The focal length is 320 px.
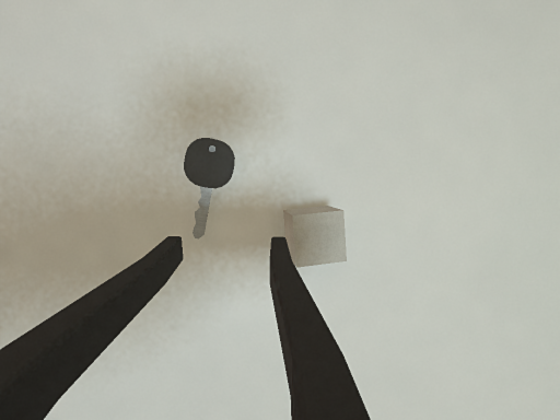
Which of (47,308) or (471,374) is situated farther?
(471,374)

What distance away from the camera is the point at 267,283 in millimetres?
197

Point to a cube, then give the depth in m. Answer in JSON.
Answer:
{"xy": [315, 235], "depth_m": 0.169}

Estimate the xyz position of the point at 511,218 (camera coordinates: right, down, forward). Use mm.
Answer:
(160, 6, 220)

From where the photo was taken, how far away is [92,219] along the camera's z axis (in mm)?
177

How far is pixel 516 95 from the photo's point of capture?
210 mm

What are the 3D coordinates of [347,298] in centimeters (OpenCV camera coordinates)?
(4.4, 5.7, 20.6)

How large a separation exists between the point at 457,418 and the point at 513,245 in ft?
0.428

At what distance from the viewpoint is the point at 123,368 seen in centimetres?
18.8

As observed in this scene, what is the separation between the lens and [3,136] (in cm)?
16.6

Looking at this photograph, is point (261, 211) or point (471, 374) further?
point (471, 374)

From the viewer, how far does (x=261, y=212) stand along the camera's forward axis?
0.192m

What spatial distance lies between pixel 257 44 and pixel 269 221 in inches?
4.02

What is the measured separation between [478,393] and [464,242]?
11.3 cm

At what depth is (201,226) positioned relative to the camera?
0.184 meters

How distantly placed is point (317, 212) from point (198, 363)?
0.391ft

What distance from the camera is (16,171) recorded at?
169 millimetres

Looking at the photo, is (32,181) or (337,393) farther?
(32,181)

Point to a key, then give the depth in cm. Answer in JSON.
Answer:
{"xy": [207, 174], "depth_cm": 18.1}
